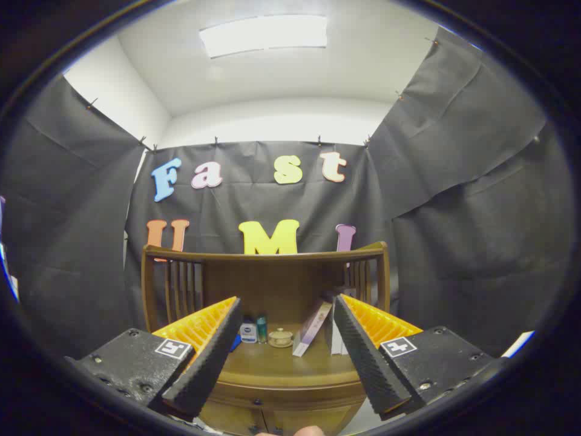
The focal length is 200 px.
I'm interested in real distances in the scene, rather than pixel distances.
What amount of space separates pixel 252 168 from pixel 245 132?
0.957m

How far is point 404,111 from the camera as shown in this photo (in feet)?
3.025

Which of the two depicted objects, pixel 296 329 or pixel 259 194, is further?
pixel 259 194

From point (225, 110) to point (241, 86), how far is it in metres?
0.434

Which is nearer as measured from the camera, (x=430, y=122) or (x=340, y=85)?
(x=430, y=122)

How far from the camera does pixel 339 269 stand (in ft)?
2.145

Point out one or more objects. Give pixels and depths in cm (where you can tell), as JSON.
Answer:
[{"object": "leaning flat box", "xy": [312, 329], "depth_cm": 47.0}, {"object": "wooden cabinet", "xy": [283, 399]}, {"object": "countertop", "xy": [283, 364], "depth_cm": 42.1}, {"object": "small teal bottle", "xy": [261, 329], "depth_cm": 57.5}, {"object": "curved wooden railing", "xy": [265, 254]}]

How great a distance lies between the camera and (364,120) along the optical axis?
1.910m

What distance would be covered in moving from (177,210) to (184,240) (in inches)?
9.00

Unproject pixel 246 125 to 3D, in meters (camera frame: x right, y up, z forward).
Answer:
(-0.485, 1.181, 1.904)

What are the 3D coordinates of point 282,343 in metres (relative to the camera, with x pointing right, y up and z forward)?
(-0.026, -0.473, 0.511)

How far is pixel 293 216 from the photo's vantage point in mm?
1126

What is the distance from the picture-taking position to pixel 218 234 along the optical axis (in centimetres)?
105.7

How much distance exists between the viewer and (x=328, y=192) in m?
1.196

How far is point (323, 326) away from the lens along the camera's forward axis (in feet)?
1.965

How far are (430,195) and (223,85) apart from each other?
2556 mm

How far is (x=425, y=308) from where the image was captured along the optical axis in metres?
0.671

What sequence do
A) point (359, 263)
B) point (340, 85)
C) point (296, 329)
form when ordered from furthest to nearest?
point (340, 85), point (296, 329), point (359, 263)
